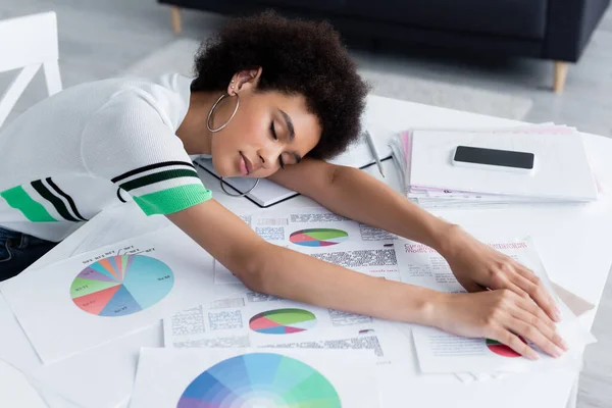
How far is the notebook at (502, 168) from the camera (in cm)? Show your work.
Edges: (409, 154), (589, 164)
Real span across the view ≈ 31.1 cm
Apparent span = sqrt((589 - 409)^2 + (164 - 154)^2) = 180 px
Focal length ≈ 740 px
Depth = focal length * real span / apparent span = 740 * 31.1 / 180 = 127.9 cm
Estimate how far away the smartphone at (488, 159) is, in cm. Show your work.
Edges: (453, 154), (534, 162)
Real span across the view ≈ 14.2 cm
Apparent span = sqrt((534 - 453)^2 + (162 - 154)^2) = 81 px
Depth = focal length * real span / apparent span = 740 * 14.2 / 81 = 129.7 cm
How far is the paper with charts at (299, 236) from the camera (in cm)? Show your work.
Edges: (213, 261), (396, 254)
Real span across the view ≈ 27.7 cm
Apparent span = sqrt((396 - 213)^2 + (261 - 254)^2) = 183 px
Depth = focal length * real span / apparent span = 740 * 27.7 / 183 = 112.0 cm
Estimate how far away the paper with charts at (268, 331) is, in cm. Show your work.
Edges: (162, 319), (401, 337)
Real span across the view ≈ 29.6 cm
Apparent span = sqrt((401 - 162)^2 + (337 - 319)^2) = 240 px
Depth = focal length * real span / apparent span = 740 * 29.6 / 240 = 91.3 cm
